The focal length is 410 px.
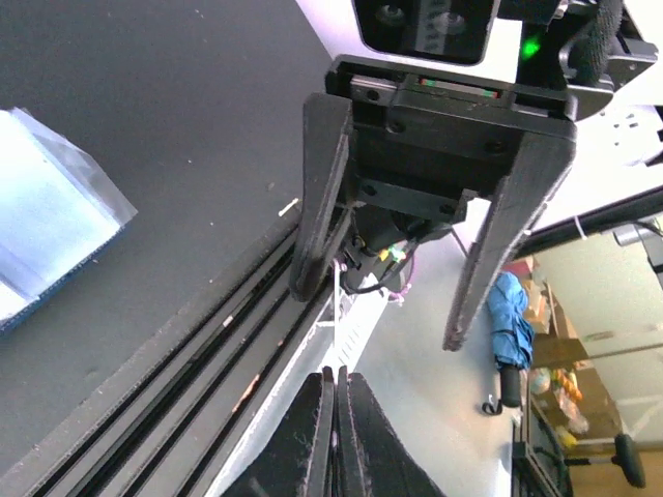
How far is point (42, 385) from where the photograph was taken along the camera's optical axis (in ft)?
0.736

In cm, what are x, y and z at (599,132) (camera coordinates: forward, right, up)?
(39.7, 26.3, 11.8)

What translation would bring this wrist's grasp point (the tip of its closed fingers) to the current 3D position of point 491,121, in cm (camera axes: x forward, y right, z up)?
(5.2, 5.8, 8.1)

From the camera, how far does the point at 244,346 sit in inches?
13.34

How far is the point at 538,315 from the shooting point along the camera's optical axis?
3399 mm

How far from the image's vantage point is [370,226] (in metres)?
0.490

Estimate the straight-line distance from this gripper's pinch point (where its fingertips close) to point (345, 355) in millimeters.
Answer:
341

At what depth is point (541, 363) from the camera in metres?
3.562

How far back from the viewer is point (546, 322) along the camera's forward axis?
3412 mm

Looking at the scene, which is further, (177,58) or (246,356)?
(177,58)

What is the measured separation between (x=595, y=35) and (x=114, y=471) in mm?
353

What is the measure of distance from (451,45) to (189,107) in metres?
0.307

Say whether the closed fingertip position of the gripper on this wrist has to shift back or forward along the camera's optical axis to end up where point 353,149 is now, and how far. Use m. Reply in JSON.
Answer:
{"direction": "forward", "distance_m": 0.081}

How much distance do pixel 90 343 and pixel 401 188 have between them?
0.210 meters

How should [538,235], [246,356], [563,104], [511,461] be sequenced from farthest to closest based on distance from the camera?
[538,235], [511,461], [246,356], [563,104]

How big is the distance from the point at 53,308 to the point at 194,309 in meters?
0.095

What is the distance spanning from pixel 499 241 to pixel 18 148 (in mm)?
266

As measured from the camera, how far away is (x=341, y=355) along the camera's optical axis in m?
0.421

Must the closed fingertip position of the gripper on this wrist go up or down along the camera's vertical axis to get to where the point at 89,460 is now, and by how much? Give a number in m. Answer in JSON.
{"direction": "down", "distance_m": 0.087}

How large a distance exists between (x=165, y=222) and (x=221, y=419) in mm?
157

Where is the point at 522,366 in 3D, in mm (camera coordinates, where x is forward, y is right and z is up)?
(728, 343, -206)

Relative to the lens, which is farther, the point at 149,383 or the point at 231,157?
the point at 231,157

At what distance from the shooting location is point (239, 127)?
42.7cm

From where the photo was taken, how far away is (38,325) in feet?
0.761

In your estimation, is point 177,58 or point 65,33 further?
point 177,58

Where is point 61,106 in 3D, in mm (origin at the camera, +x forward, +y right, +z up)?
(286, -192, 104)

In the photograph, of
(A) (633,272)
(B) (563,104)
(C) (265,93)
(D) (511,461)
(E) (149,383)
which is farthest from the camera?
(A) (633,272)
